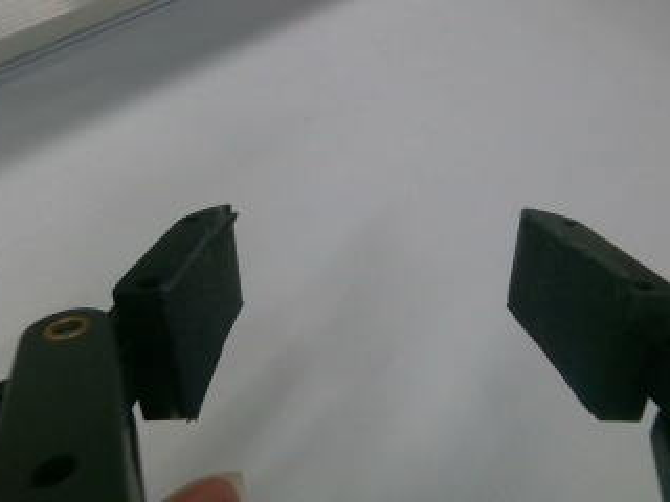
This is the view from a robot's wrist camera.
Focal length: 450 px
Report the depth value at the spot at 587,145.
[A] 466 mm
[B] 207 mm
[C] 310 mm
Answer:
B
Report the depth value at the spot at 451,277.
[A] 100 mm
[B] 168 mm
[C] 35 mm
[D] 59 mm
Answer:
B
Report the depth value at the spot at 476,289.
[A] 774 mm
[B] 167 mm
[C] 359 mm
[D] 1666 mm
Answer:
B
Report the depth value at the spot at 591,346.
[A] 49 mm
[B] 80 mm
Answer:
B
